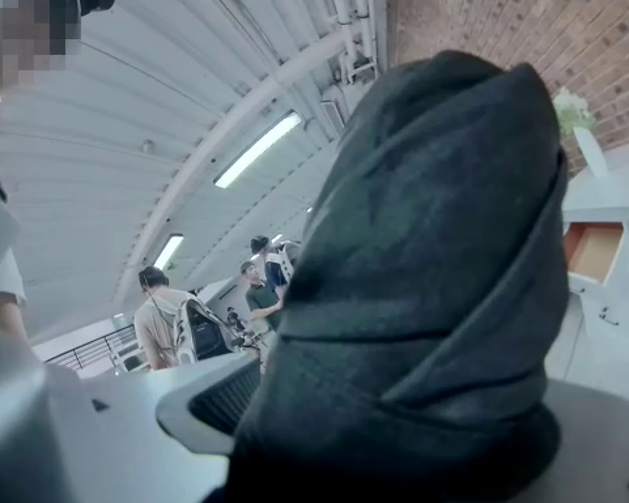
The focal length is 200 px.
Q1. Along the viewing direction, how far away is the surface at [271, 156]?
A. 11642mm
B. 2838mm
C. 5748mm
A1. B

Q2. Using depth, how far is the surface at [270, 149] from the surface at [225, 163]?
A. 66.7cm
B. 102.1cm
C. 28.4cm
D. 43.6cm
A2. A

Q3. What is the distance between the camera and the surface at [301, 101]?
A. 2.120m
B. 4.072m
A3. A

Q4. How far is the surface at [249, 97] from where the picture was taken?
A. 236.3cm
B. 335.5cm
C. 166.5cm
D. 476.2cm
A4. C

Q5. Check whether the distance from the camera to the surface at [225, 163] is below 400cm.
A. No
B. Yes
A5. B

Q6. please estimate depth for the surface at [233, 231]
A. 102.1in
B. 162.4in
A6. B

